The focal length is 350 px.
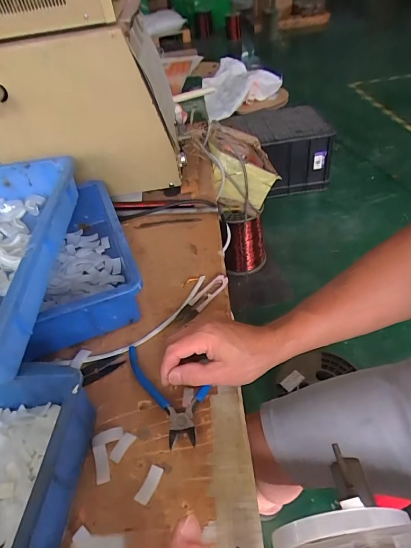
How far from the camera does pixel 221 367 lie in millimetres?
369

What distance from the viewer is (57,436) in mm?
303

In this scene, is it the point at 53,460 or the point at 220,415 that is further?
the point at 220,415

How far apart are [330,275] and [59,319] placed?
1340 millimetres

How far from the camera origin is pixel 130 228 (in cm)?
65.4

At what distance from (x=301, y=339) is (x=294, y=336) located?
10 mm

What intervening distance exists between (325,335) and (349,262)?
1.338 m

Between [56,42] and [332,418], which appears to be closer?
[332,418]

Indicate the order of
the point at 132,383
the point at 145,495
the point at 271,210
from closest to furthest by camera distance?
the point at 145,495 → the point at 132,383 → the point at 271,210

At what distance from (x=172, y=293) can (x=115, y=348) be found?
0.113 meters

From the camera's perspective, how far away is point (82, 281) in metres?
0.540

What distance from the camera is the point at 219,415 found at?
1.245 feet

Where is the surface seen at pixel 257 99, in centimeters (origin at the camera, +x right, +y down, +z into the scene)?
(30.4, -102.6, 208.0)

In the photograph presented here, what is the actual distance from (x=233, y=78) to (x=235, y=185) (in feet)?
5.093

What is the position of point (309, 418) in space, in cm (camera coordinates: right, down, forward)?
(14.1, 19.7, 48.3)

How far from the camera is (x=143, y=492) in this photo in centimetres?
32.8

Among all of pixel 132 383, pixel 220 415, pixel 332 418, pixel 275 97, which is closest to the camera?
pixel 220 415

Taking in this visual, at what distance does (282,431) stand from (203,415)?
168 mm

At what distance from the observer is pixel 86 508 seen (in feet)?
1.079

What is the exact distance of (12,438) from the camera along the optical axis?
0.351 metres

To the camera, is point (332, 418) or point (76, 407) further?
point (332, 418)

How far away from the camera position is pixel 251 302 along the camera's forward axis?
1440 mm

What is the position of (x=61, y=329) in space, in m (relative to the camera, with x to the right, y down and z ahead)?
(-0.175, 0.068, 0.429)
